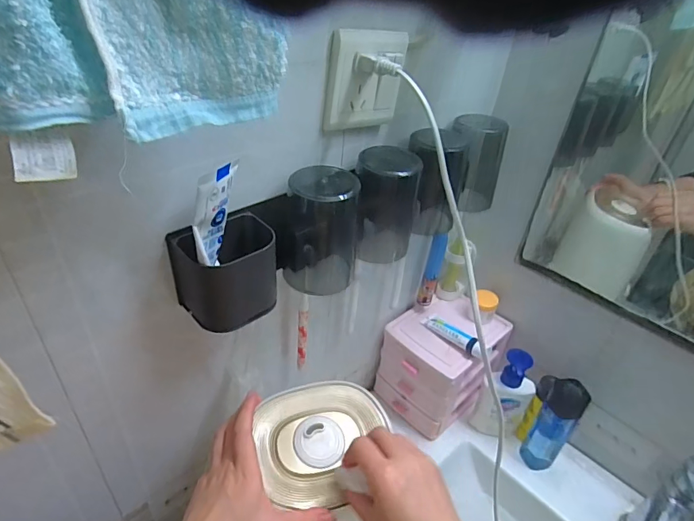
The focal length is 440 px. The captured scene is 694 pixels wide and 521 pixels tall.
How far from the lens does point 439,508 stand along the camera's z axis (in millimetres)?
339

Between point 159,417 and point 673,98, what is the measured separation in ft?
4.116

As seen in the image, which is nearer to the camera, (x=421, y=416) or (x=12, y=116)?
(x=12, y=116)

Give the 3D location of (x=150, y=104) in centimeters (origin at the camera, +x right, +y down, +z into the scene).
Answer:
(-9.8, -7.8, 21.2)

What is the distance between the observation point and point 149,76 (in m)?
0.213

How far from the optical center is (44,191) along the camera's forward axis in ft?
0.876

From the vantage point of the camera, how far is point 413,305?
73.1 centimetres

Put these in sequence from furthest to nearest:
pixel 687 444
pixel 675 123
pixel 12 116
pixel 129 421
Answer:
pixel 675 123, pixel 687 444, pixel 129 421, pixel 12 116

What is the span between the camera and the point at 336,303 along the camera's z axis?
0.576 m

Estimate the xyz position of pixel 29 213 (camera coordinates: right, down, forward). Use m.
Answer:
(-0.203, -0.030, 0.266)

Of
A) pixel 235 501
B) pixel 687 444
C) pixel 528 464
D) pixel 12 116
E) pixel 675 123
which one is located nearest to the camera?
pixel 12 116

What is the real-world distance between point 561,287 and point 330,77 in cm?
45.3

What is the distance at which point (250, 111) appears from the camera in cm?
25.1

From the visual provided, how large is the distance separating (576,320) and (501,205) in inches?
7.74

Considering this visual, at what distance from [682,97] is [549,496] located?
39.32 inches

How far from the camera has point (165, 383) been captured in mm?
415

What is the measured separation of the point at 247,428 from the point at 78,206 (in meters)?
0.240

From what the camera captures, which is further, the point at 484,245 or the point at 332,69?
the point at 484,245

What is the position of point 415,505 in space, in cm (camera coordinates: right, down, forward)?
(5.0, 18.4, 33.1)

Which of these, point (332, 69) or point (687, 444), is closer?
point (332, 69)

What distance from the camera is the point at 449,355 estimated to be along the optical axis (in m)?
0.648

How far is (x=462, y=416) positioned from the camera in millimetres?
738

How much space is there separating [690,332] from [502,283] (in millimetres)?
686
